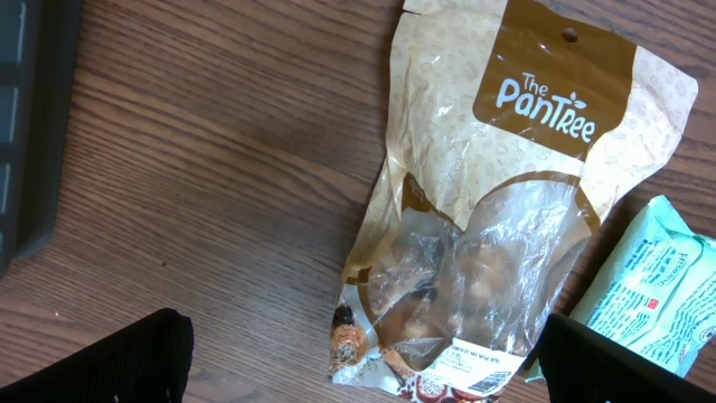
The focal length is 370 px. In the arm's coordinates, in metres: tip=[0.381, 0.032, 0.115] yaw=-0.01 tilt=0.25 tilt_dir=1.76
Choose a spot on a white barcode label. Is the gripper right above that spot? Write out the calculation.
White barcode label: pixel (476, 368)
Where the gripper would land: (367, 221)
Gap right in the image ≈ 0.058 m
Gap up in the image ≈ -0.069 m
Image right, in the arm's axes = (cos(yaw), sin(yaw)) = (cos(-0.01), sin(-0.01)) = (1.000, -0.010)
Image up, in the arm's axes = (-sin(yaw), cos(yaw)) = (0.010, 1.000)
Move = gap right · image right + gap up · image up = 0.058 · (1.000, -0.010) + (-0.069) · (0.010, 1.000) = (0.057, -0.070) m
Target = tip + move = (0.381, 0.032) + (0.057, -0.070) = (0.438, -0.038) m
Distance to move = √(0.057² + (-0.070)²) = 0.090 m
Lined up (within 0.02 m)? 0.090 ≥ 0.02, so no
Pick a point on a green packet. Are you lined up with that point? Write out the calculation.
Green packet: pixel (647, 303)
Where the gripper would land: (367, 221)
Gap right in the image ≈ 0.147 m
Gap up in the image ≈ -0.037 m
Image right, in the arm's axes = (cos(yaw), sin(yaw)) = (cos(-0.01), sin(-0.01)) = (1.000, -0.010)
Image up, in the arm's axes = (-sin(yaw), cos(yaw)) = (0.010, 1.000)
Move = gap right · image right + gap up · image up = 0.147 · (1.000, -0.010) + (-0.037) · (0.010, 1.000) = (0.147, -0.038) m
Target = tip + move = (0.381, 0.032) + (0.147, -0.038) = (0.528, -0.006) m
Distance to move = √(0.147² + (-0.038)²) = 0.152 m
Lined up (within 0.02 m)? 0.152 ≥ 0.02, so no
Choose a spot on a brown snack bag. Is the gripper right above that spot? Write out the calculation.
Brown snack bag: pixel (538, 115)
Where the gripper would land: (367, 221)
Gap right in the image ≈ 0.075 m
Gap up in the image ≈ 0.058 m
Image right, in the arm's axes = (cos(yaw), sin(yaw)) = (cos(-0.01), sin(-0.01)) = (1.000, -0.010)
Image up, in the arm's axes = (-sin(yaw), cos(yaw)) = (0.010, 1.000)
Move = gap right · image right + gap up · image up = 0.075 · (1.000, -0.010) + 0.058 · (0.010, 1.000) = (0.076, 0.057) m
Target = tip + move = (0.381, 0.032) + (0.076, 0.057) = (0.457, 0.089) m
Distance to move = √(0.076² + 0.057²) = 0.095 m
Lined up (within 0.02 m)? 0.095 ≥ 0.02, so no
